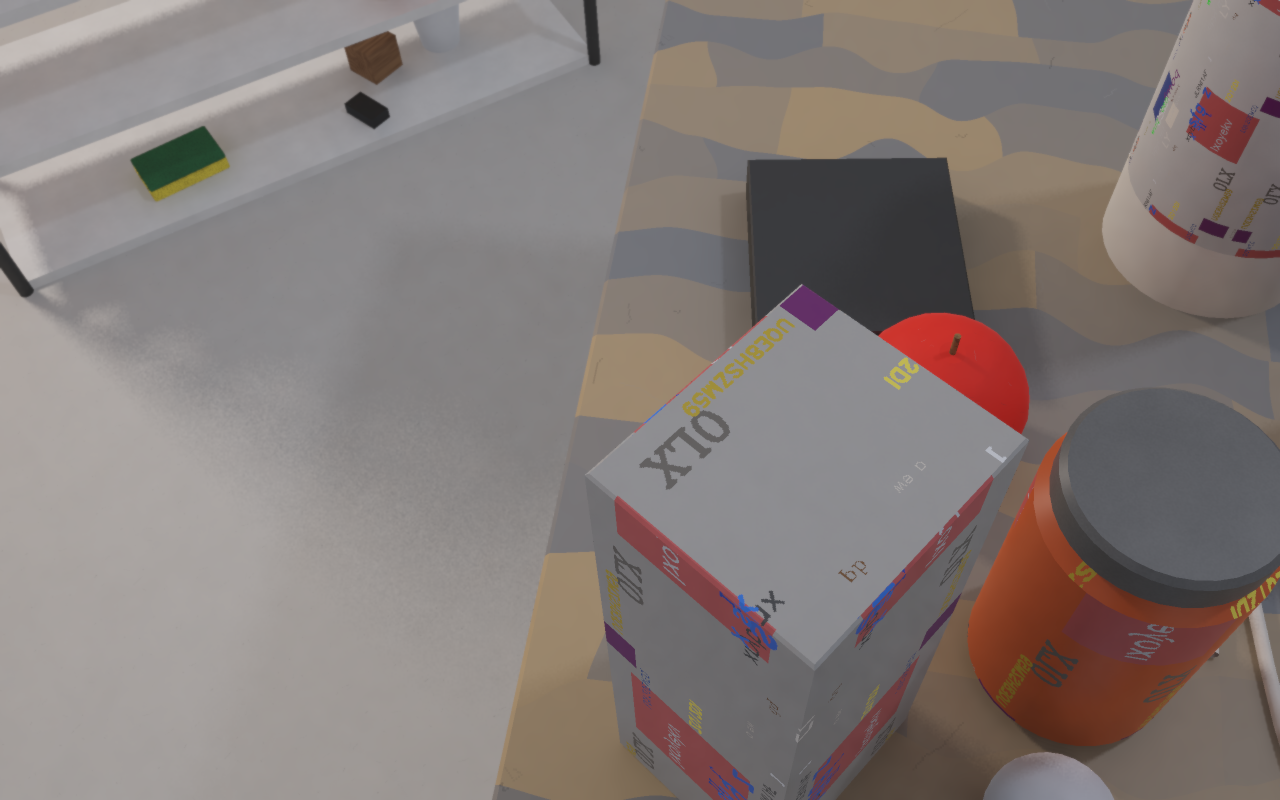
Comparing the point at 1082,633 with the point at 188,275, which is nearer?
the point at 1082,633

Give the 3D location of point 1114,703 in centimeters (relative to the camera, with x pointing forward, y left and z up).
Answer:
(38.9, -15.1, -9.7)

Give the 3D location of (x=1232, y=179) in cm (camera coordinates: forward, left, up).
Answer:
(47.2, -22.9, 8.5)

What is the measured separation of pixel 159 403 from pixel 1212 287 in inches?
46.86

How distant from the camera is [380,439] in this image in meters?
1.365

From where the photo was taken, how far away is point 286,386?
141.0cm

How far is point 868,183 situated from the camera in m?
0.553

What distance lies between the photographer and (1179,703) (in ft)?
1.435

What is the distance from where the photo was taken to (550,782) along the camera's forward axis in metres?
0.429

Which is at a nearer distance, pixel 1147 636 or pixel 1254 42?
pixel 1147 636

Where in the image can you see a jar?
(1127, 564)

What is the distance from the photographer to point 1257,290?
51.7cm

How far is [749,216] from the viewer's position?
55.2 centimetres

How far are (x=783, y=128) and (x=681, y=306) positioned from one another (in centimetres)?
12.3

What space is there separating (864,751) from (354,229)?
4.153 ft

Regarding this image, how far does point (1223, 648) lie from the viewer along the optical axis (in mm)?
449

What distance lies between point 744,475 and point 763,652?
3.9 cm

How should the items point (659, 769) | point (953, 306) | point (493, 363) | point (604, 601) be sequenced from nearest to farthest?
1. point (604, 601)
2. point (659, 769)
3. point (953, 306)
4. point (493, 363)
